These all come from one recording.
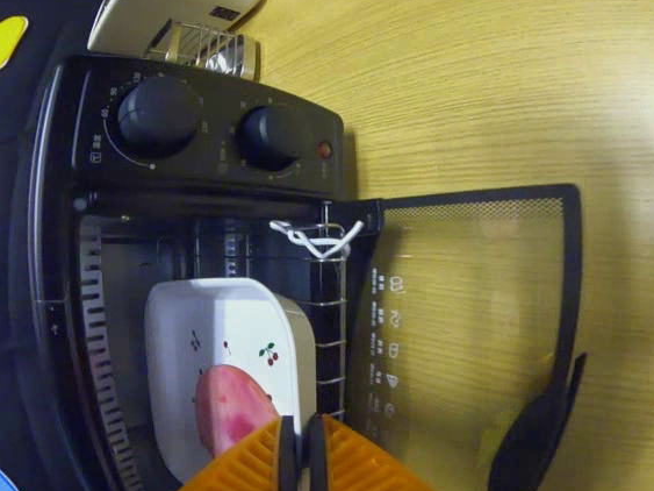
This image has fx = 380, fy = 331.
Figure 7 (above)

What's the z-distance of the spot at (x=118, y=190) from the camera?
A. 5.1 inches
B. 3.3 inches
A.
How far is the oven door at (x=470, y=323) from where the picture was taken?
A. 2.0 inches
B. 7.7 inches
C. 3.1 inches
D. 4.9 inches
B.
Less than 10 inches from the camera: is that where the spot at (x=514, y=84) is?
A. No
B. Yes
B.
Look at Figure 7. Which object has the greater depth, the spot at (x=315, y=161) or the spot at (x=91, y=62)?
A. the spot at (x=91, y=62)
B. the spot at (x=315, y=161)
B.
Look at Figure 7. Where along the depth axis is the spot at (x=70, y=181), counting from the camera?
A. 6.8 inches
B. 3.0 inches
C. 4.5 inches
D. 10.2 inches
C.
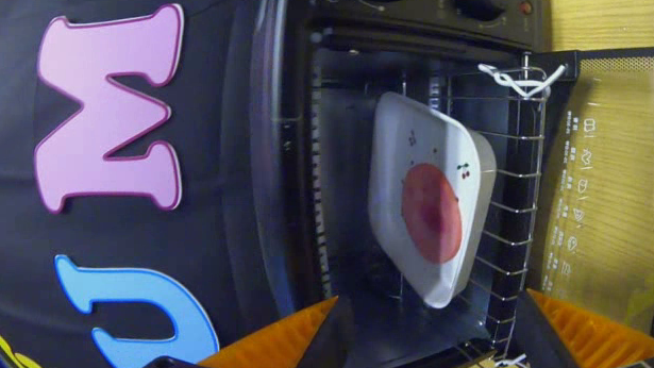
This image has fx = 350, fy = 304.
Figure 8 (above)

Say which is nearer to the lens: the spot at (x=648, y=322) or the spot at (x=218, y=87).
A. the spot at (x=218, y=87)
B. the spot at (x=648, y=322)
B.
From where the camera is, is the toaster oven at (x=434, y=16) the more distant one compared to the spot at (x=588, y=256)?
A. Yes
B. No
B.
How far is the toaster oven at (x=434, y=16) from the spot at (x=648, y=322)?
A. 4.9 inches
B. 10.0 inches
B.
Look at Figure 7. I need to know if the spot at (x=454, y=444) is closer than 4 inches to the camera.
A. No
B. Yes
A.
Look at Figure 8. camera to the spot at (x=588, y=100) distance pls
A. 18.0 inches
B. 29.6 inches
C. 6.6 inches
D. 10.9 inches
C.
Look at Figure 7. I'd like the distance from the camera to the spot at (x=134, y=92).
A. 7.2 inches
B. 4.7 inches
B.
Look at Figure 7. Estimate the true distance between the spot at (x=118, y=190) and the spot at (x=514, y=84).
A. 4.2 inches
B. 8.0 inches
B.
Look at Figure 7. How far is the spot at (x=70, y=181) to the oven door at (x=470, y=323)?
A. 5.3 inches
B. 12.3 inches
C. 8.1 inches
C.
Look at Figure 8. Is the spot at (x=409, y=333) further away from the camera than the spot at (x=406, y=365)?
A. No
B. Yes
B.
